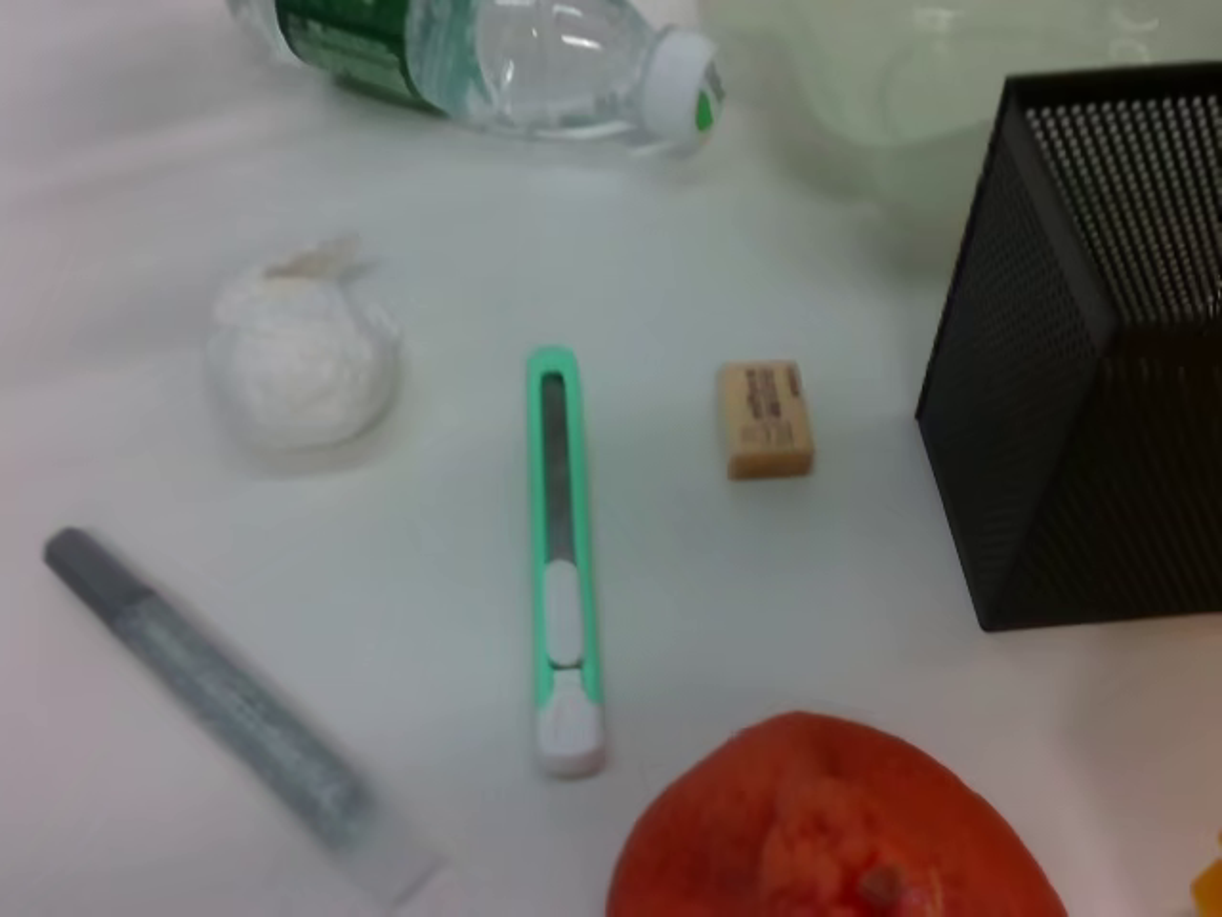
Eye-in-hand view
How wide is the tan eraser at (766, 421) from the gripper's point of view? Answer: 2.3 centimeters.
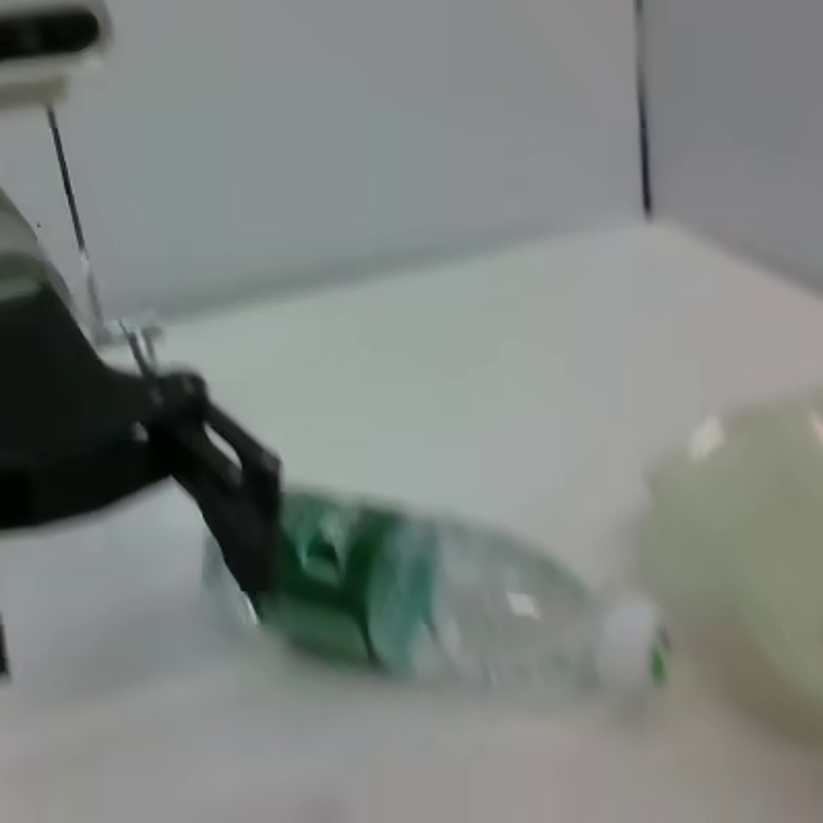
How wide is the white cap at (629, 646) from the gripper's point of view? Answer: 2.2 centimeters.
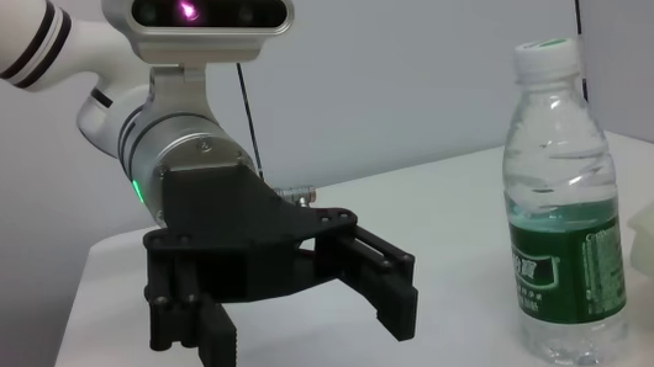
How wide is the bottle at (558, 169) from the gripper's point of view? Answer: 5.7 centimeters.
